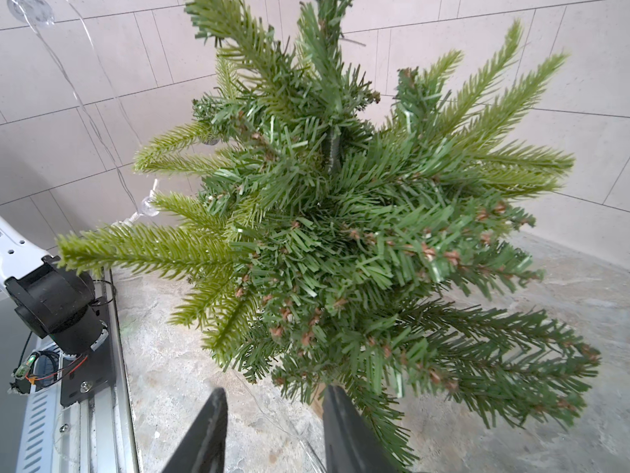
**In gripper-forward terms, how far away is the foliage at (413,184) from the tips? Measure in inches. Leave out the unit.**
3.5

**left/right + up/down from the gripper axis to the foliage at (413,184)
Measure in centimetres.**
right 7.6, then up 4.4

